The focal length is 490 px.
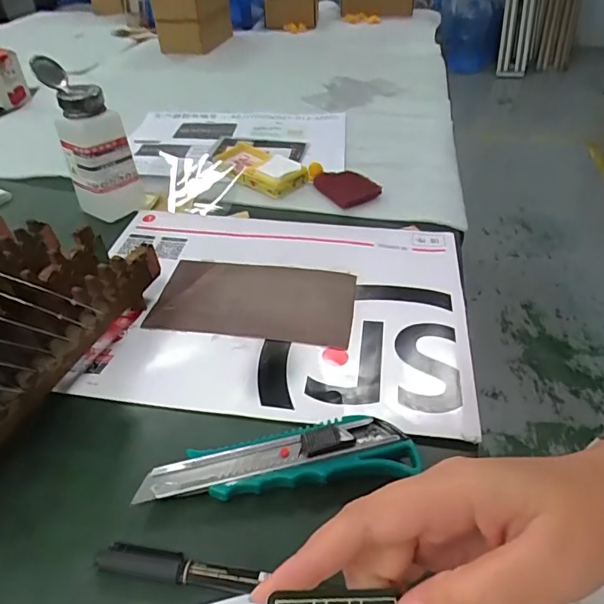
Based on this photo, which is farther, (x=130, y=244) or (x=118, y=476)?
(x=130, y=244)

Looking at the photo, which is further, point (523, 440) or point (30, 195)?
point (523, 440)

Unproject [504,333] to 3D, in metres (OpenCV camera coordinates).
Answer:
(0.583, 0.092, 1.408)

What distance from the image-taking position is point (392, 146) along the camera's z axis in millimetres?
640

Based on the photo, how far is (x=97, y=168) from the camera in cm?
47.0

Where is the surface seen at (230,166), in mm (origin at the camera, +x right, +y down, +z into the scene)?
(-84, -159, 574)

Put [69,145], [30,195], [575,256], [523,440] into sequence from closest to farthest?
1. [69,145]
2. [30,195]
3. [523,440]
4. [575,256]

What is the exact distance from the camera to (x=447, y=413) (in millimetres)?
318

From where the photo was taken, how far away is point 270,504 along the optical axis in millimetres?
277

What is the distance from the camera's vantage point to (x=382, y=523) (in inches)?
7.14

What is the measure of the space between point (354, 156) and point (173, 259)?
0.265 meters

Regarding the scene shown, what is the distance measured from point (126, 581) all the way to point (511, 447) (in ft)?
3.498

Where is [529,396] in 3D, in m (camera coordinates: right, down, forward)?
(0.579, 0.241, 1.246)

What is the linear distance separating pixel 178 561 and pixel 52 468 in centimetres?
11.0

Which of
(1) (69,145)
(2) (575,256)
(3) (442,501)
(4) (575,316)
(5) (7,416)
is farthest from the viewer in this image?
(2) (575,256)

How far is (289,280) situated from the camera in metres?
0.423

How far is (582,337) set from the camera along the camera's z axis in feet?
4.635

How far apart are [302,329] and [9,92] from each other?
662mm

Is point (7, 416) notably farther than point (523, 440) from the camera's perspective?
No

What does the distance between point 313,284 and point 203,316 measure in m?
0.096

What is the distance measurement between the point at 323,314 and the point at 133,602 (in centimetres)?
22.8

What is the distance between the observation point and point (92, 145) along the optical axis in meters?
0.470

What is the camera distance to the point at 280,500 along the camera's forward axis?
0.278 meters
